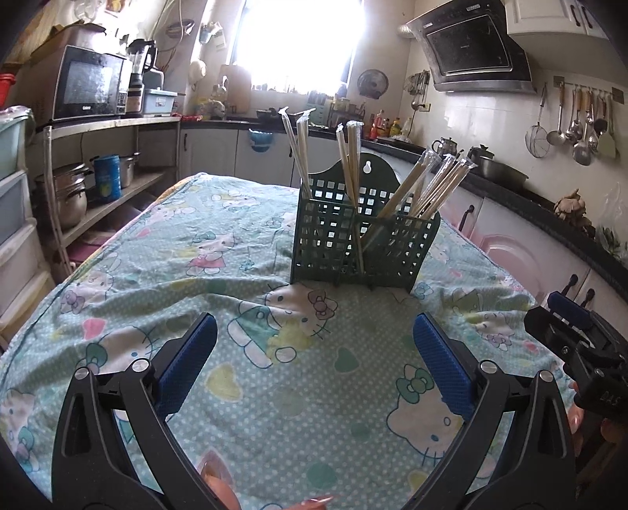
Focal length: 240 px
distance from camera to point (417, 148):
116.9cm
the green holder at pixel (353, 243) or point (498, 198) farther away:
point (498, 198)
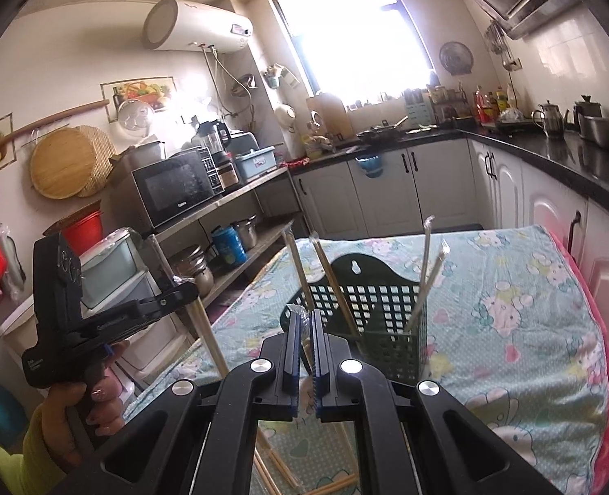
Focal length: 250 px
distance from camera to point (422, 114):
166.1cm
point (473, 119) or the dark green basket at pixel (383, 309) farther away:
point (473, 119)
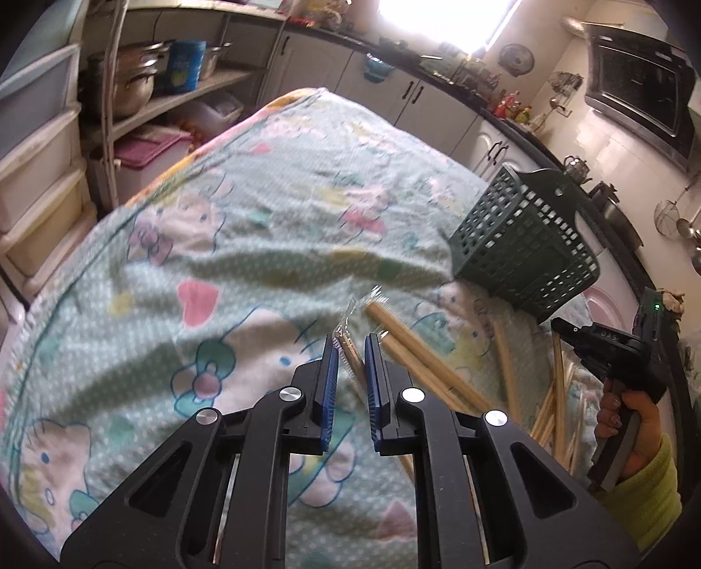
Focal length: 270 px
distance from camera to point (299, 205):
24.1cm
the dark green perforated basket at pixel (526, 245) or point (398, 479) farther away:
the dark green perforated basket at pixel (526, 245)
